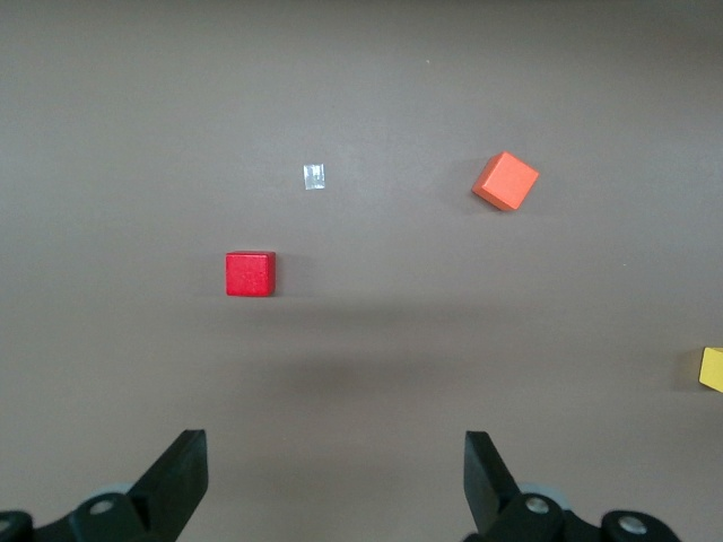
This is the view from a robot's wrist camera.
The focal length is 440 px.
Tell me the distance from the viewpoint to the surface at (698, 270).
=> The depth of the surface at (698, 270) is 0.565 meters.
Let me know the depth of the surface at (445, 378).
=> From the viewpoint of this photo, the surface at (445, 378) is 0.575 meters away.
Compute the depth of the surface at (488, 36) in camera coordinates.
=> In camera coordinates, the surface at (488, 36) has a depth of 0.524 meters.
